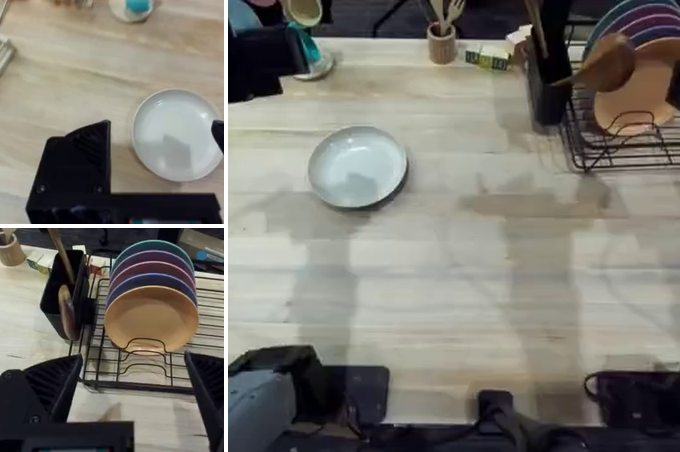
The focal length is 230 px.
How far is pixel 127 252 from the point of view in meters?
0.424

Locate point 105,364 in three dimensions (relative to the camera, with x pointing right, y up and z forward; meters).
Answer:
(-0.012, -0.050, 0.483)

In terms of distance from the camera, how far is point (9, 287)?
22.49 inches

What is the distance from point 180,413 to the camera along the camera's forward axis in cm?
43.9

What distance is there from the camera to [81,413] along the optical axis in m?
0.437

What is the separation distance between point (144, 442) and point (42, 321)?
0.335m

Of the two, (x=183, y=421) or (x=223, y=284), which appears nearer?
(x=183, y=421)

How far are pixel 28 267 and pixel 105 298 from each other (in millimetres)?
220

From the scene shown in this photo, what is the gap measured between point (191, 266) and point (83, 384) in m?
0.316

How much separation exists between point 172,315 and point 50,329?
0.271m

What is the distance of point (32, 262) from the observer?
1.904 feet

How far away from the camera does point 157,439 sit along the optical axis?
16.43 inches

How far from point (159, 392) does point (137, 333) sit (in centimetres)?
12.7

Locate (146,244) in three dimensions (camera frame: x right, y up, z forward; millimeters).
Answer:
(63, 175, 410)

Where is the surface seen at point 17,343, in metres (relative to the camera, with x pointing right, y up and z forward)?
(-0.199, -0.007, 0.501)

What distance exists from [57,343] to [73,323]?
0.743ft

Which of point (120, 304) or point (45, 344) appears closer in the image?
point (120, 304)

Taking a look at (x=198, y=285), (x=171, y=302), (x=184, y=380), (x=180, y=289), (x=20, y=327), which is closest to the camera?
(x=180, y=289)

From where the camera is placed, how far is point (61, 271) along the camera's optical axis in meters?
0.469

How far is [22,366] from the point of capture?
477 mm

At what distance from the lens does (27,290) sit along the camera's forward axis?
56.9 centimetres

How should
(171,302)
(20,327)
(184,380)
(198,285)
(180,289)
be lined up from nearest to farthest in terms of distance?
(180,289) < (171,302) < (184,380) < (20,327) < (198,285)

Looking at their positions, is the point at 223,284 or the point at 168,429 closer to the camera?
the point at 168,429
